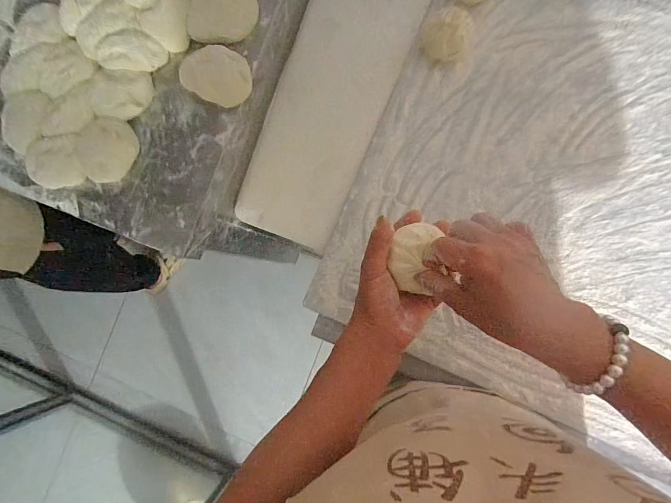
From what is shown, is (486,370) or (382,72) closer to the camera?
(486,370)

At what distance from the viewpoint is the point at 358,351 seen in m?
0.305

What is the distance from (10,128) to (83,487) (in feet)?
5.395

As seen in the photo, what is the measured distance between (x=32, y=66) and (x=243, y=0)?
0.911 ft

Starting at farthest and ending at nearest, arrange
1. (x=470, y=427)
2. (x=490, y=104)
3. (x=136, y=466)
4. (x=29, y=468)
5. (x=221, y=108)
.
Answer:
(x=136, y=466) > (x=29, y=468) > (x=490, y=104) > (x=221, y=108) > (x=470, y=427)

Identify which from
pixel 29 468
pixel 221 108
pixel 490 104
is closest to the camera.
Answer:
pixel 221 108

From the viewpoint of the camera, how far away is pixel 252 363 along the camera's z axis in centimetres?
138.0

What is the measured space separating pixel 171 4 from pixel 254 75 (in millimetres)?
136

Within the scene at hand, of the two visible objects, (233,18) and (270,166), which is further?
(270,166)

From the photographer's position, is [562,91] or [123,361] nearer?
[562,91]

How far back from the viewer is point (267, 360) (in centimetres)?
139.2

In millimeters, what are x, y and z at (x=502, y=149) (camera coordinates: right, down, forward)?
(228, -139, 469)

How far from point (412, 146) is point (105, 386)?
1550mm

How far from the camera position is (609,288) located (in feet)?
1.431

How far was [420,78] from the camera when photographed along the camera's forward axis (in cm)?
48.9

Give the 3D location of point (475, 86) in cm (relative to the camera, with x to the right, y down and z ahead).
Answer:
(19.6, -23.0, 48.1)

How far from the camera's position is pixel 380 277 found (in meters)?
0.309

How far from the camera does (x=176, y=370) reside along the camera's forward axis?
1.412 m

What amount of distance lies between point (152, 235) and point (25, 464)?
4.905 ft

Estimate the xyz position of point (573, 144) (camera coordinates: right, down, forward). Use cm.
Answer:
(31.9, -14.3, 46.1)

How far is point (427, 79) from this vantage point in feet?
1.596

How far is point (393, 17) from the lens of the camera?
20.01 inches

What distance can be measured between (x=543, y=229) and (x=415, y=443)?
1.124 feet
